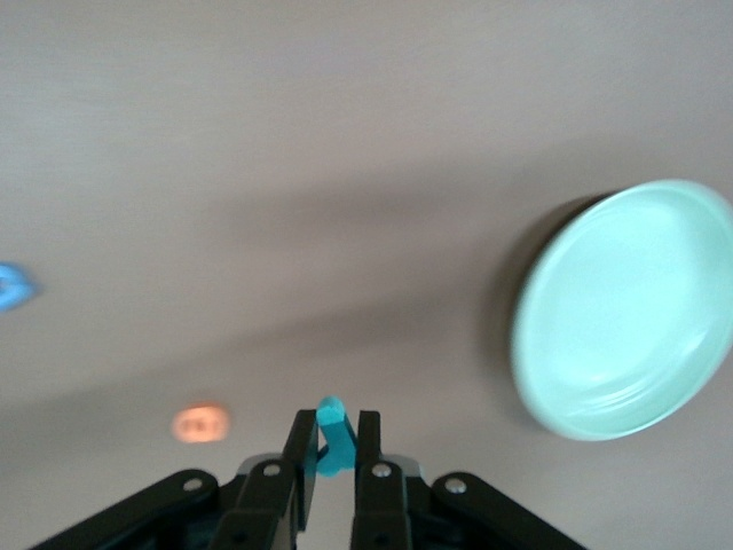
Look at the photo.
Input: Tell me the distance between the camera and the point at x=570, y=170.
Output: ~0.306 m.
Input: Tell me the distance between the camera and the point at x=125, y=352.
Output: ~0.264 m.
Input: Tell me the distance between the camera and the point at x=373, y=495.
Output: ~0.107 m.
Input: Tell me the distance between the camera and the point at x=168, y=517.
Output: ~0.099 m.
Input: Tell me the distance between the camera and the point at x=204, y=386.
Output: ~0.281 m.
